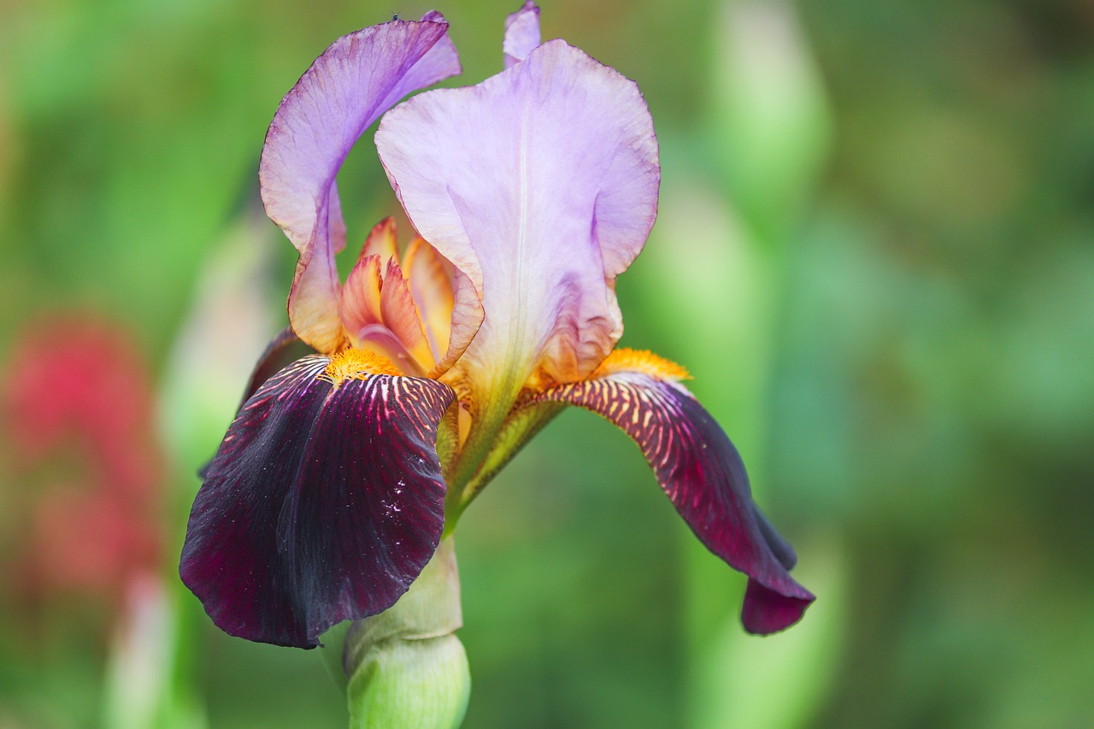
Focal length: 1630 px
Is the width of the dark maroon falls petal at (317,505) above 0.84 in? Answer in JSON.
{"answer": true}
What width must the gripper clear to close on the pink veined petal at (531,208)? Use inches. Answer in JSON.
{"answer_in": 1.8}
